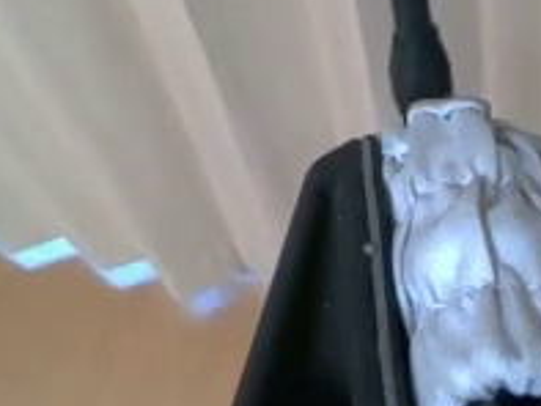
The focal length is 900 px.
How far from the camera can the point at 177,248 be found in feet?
4.236

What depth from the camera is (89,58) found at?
39.52 inches

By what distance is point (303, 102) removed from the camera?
3.107ft

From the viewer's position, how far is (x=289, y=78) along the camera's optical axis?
91.9 cm

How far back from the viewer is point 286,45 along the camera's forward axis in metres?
0.876

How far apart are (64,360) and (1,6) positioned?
672 millimetres

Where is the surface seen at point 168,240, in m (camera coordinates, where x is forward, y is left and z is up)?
(1.275, 0.142, -0.053)

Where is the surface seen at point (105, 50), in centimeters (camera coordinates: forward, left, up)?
(98.4, 17.8, 16.5)

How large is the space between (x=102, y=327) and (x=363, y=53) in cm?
81.2

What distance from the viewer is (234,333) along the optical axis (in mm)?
1371

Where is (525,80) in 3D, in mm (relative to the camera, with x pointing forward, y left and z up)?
(780, -228, 108)

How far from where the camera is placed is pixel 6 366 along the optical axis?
1471 millimetres

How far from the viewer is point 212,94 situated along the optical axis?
3.152 ft

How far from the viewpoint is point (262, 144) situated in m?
1.016

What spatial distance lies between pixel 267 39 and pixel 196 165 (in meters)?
0.295
